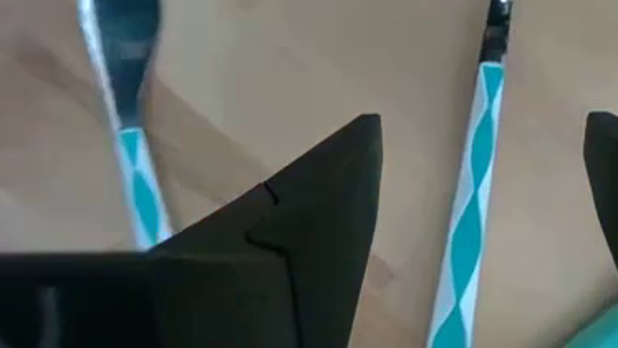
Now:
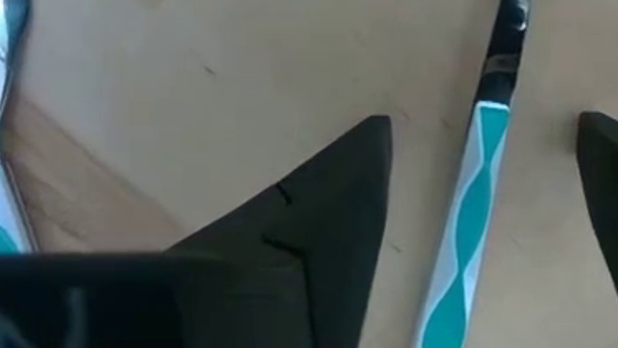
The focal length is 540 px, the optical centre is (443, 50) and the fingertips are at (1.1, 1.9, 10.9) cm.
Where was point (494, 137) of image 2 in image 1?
[494, 87]
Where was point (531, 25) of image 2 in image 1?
[514, 5]
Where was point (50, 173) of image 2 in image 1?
[175, 137]
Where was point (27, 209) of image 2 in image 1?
[158, 164]
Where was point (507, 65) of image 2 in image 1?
[500, 33]
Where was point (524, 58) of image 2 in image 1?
[511, 29]
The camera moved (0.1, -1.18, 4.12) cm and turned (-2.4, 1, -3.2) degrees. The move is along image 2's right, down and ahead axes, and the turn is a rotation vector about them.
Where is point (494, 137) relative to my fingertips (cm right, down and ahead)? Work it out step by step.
In image 1: (494, 87)
Lens distortion: small
Without the rotation = (494, 87) rotated by (2.4, -1, 3.2) degrees = (483, 67)
Shift in y = 67 - 137 = -70 px
Pixels from centre = 67 - 50 = 17 px
Depth = (focal length × move down - pixels from centre × move ahead) / shift = (540 × (-1.18) - 17 × 4.12) / (-70) = (-637.2 - 70.04) / (-70) = -707.24 / (-70) = 10.1 cm
Right of the camera = (x - centre x) × depth / focal length = (494 - 443) × 10.1 / 540 = 1.0 cm
Down from the camera = (y - centre y) × depth / focal length = (137 - 50) × 10.1 / 540 = 1.6 cm
Offset = (right, down, depth) - fingertips = (1.0, 1.6, 10.1) - (1.1, 1.9, 10.9) = (-0.1, -0.3, -0.8) cm
Would closing now pinch that exact spot? yes
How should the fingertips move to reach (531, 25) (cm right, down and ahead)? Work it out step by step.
In image 1: (514, 5)
Lens distortion: small
Without the rotation = (514, 5) rotated by (2.4, -1, 3.2) degrees = (508, -14)
Shift in y = -14 - 25 = -39 px
Pixels from centre = -14 - 50 = -64 px
Depth = (focal length × move down - pixels from centre × move ahead) / shift = (540 × (-1.18) - (-64) × 4.12) / (-39) = (-637.2 - (-263.68)) / (-39) = -373.52 / (-39) = 9.6 cm
Right of the camera = (x - centre x) × depth / focal length = (531 - 443) × 9.6 / 540 = 1.6 cm
Down from the camera = (y - centre y) × depth / focal length = (25 - 50) × 9.6 / 540 = -0.4 cm
Offset = (right, down, depth) - fingertips = (1.6, -0.4, 9.6) - (1.1, 1.9, 10.9) = (0.5, -2.3, -1.3) cm
Would closing now pinch that exact spot? no
